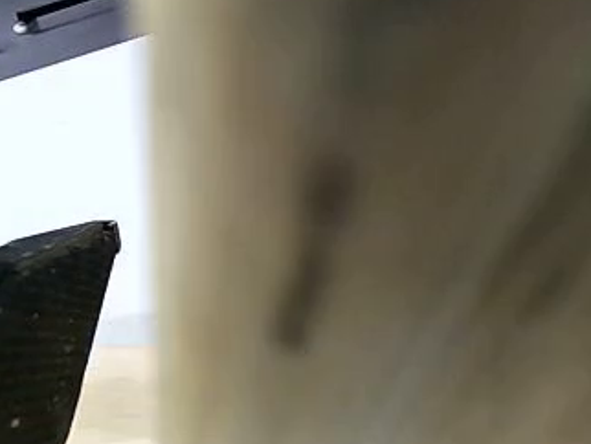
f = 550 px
How far away from the viewer does the point at <527, 408> sit in m? Looks like 0.068 m.
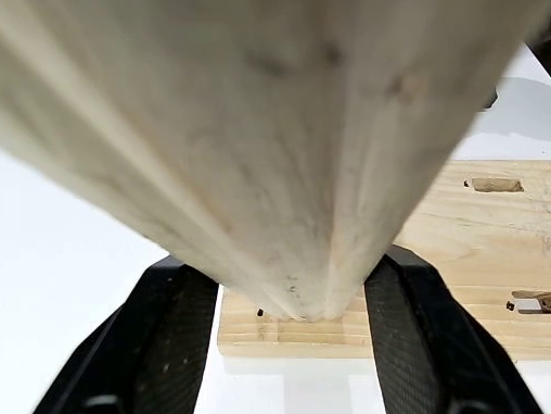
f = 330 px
How far away from the viewer does the point at <274, 405> sit in m? Looks like 0.183 m.
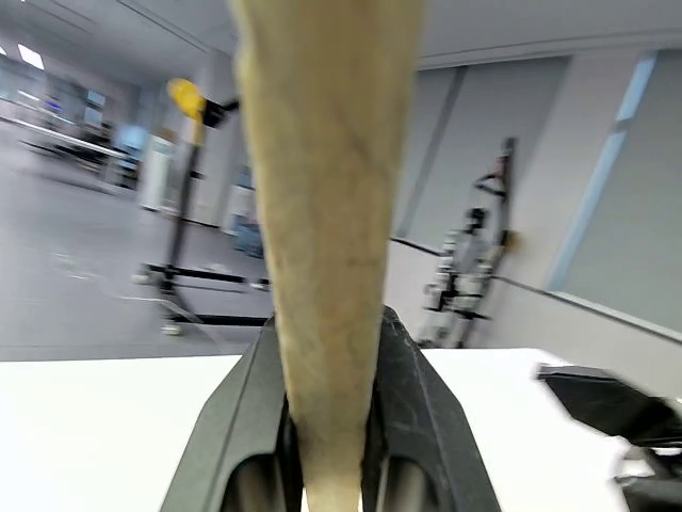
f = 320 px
How far away from the viewer does the point at <247, 365> sit in m? Looks like 0.066 m.
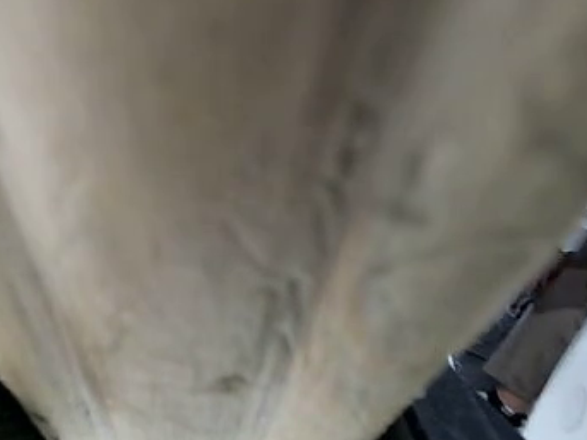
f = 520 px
How far away from the viewer does the point at <71, 391> sit in m? Looks like 0.059 m.
